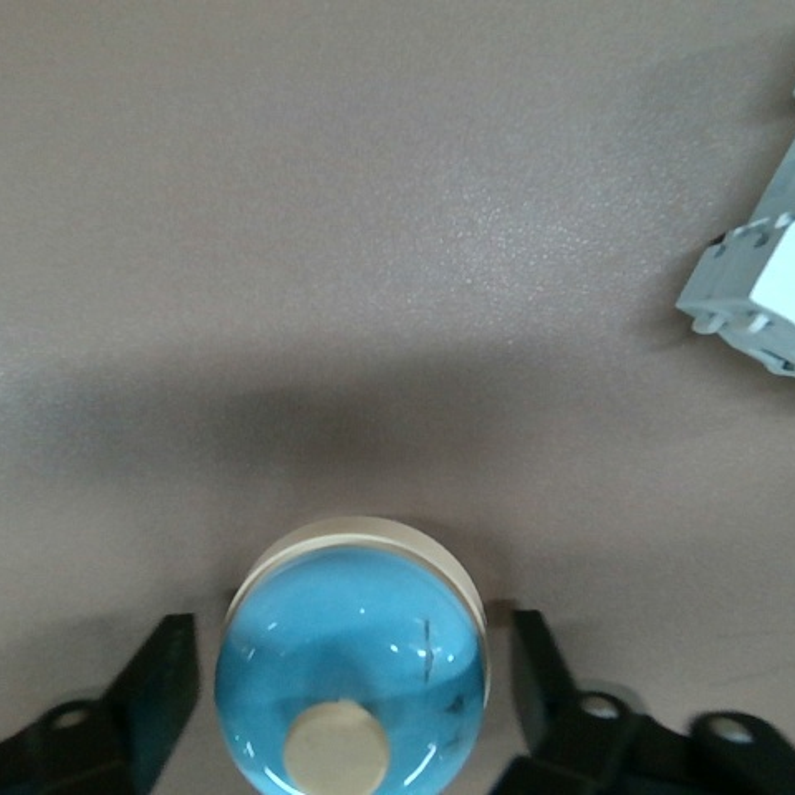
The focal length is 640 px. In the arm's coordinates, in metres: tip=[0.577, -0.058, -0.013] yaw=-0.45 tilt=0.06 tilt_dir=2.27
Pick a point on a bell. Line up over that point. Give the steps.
Bell: pixel (351, 648)
Spot straight below the gripper: (352, 633)
Gap right in the picture ≈ 0.005 m
Gap up in the picture ≈ 0.017 m, ignoring height (the point only appears below the landing spot because of the viewpoint)
Picture right, in the arm's axes = (cos(yaw), sin(yaw)) = (cos(-0.45), sin(-0.45)) = (0.900, -0.435)
Picture up, in the arm's axes = (-sin(yaw), cos(yaw)) = (0.435, 0.900)
Move = gap right × picture right + gap up × picture up = 0.005 × (0.900, -0.435) + 0.017 × (0.435, 0.900) = (0.012, 0.013) m
Goal = tip + move = (0.577, -0.058) + (0.012, 0.013) = (0.589, -0.045) m
Length of the move = √(0.012² + 0.013²) = 0.018 m
Lined up before the move (within 0.02 m)? 0.018 < 0.02, so yes
